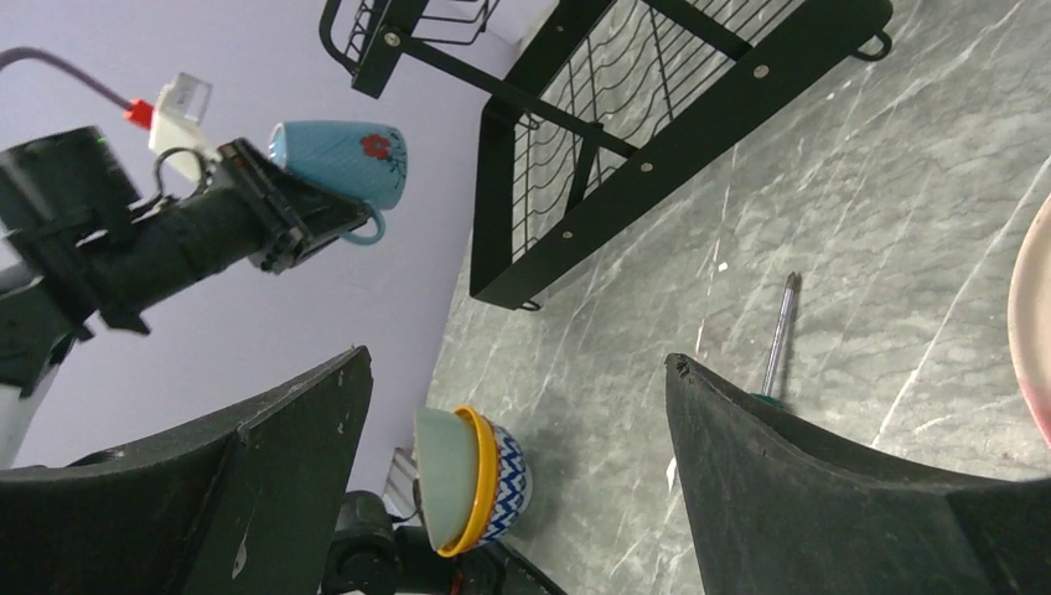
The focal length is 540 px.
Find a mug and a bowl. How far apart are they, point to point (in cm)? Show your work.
Mug: at (345, 155), depth ≈ 46.6 cm
Bowl: at (446, 443), depth ≈ 43.4 cm
Offset across the image ≈ 25.8 cm
Depth offset = 46.6 - 43.4 = 3.2 cm
Total distance = √(offset across the image² + depth offset²) = √(25.8² + 3.2²) = 26.0 cm
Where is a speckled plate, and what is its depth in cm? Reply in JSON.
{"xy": [1026, 285], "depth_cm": 21.3}
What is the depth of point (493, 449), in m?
0.438
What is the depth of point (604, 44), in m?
0.582
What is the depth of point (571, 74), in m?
0.618
